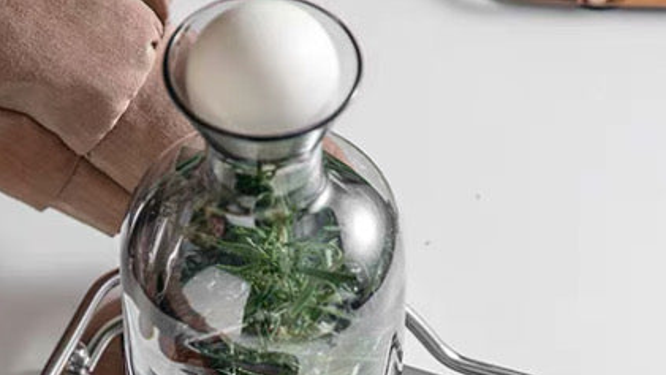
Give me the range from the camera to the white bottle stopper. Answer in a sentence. The white bottle stopper has a depth from the camera of 898 millimetres.
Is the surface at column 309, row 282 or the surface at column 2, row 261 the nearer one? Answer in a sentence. Between the surface at column 309, row 282 and the surface at column 2, row 261, the one more in the foreground is the surface at column 309, row 282.
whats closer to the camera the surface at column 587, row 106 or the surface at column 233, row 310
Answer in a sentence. When the surface at column 587, row 106 and the surface at column 233, row 310 are compared by distance to the camera, the closer is the surface at column 233, row 310.
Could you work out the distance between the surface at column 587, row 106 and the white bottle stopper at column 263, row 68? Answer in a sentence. distance from the surface at column 587, row 106 to the white bottle stopper at column 263, row 68 is roughly 420 millimetres
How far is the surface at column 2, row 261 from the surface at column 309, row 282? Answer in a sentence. Measured in 3D, the distance from the surface at column 2, row 261 to the surface at column 309, row 282 is 288 millimetres.
